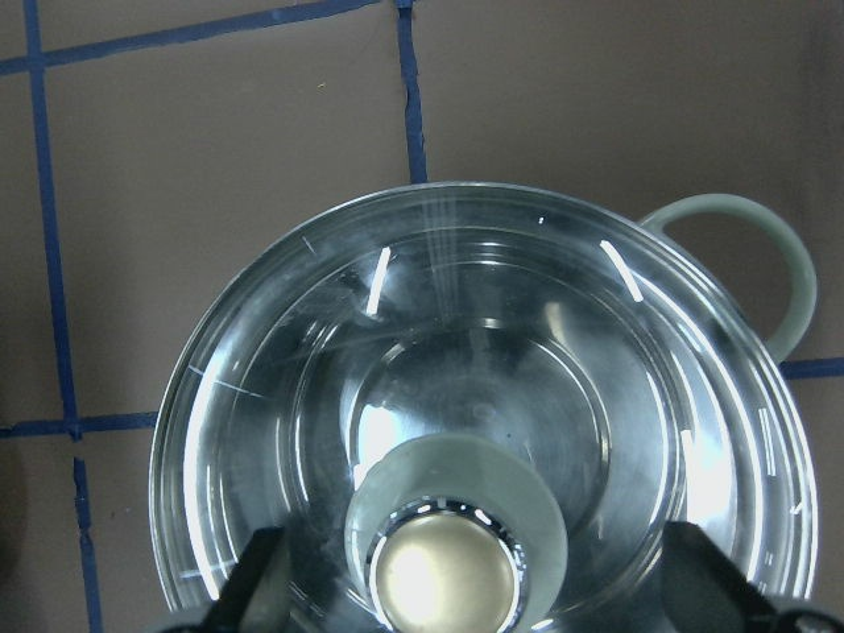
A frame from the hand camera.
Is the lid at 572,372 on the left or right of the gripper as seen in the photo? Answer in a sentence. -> Compared with the jaws, the lid at 572,372 is off to the right.
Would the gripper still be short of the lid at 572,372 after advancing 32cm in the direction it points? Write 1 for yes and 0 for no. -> 0
